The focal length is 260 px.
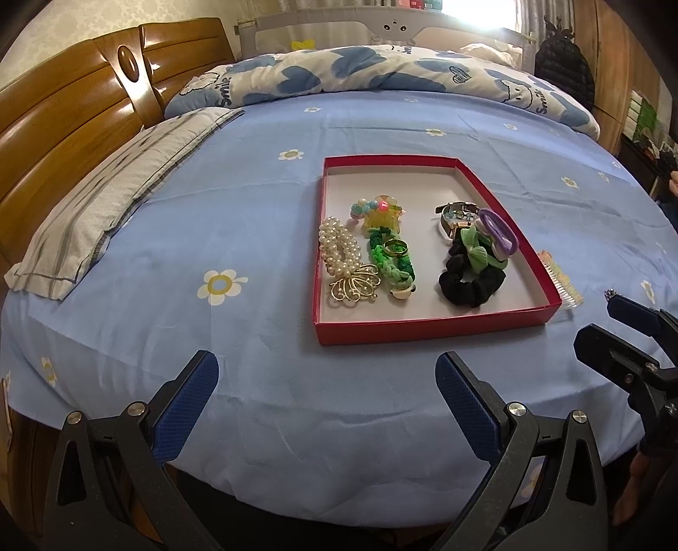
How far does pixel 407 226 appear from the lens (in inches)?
11.04

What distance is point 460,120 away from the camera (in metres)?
0.54

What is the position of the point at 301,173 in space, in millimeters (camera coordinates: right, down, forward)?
(-41, -167, 384)

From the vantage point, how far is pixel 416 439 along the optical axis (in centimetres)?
14.1

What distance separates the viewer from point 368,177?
36.1 centimetres

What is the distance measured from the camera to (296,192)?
0.35 metres

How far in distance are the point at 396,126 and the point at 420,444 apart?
1.905ft

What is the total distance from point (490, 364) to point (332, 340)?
0.12 metres

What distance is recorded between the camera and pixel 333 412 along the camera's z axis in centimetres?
16.0

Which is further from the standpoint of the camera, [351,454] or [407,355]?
[407,355]

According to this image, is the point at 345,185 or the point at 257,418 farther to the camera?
the point at 345,185

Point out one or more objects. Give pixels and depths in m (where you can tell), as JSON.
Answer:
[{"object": "gold brooch", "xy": [354, 289], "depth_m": 0.219}, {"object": "pearl bracelet", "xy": [339, 250]}, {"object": "folded quilt", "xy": [381, 76], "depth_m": 0.702}, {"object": "black scrunchie", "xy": [468, 284], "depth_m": 0.195}, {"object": "red tray", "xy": [428, 329], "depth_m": 0.174}, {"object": "yellow clip", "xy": [379, 216], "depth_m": 0.262}]

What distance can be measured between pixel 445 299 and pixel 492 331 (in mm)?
50

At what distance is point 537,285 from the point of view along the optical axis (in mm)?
192

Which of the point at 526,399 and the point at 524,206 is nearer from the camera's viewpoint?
the point at 526,399

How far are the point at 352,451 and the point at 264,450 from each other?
0.06 metres

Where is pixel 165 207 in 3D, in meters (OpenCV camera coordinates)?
(-0.275, -0.124, 0.372)

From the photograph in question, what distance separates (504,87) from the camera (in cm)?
62.2
